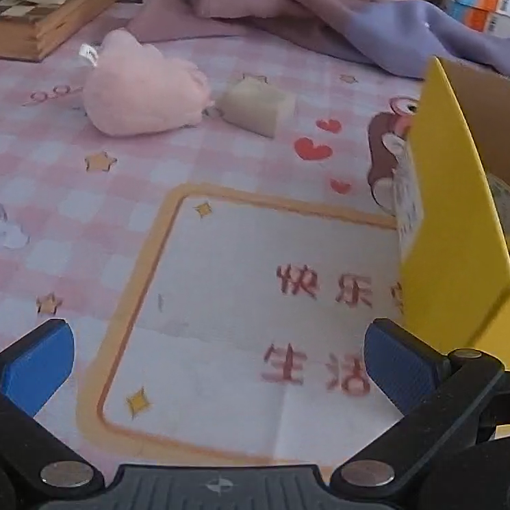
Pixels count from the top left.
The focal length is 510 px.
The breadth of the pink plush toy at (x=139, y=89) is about 7.3 cm.
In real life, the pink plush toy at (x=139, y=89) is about 10.2 cm long.
